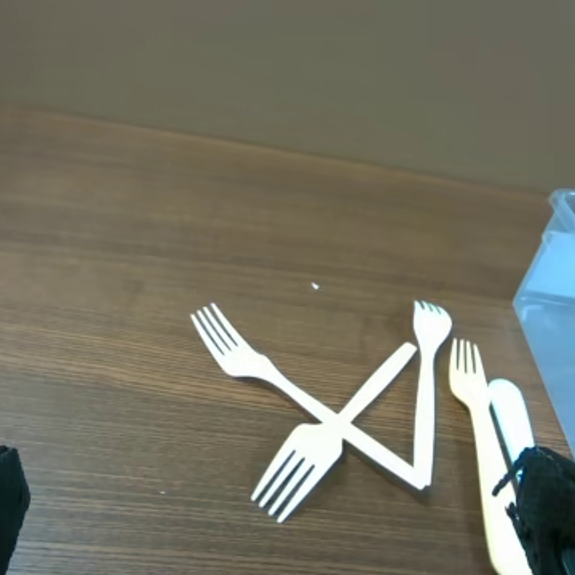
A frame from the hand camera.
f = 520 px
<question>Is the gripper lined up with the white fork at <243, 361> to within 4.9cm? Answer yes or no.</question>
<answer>no</answer>
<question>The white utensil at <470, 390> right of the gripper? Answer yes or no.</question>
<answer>yes</answer>
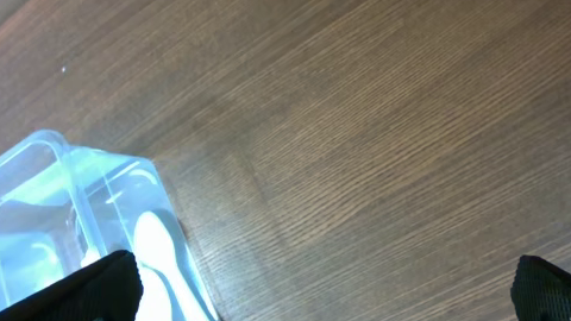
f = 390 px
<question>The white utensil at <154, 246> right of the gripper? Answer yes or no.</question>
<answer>no</answer>
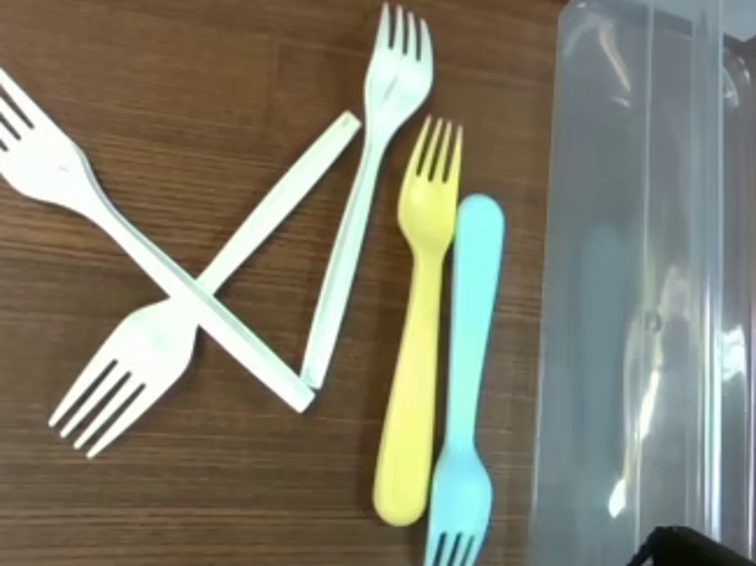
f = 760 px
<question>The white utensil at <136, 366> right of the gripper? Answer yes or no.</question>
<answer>no</answer>
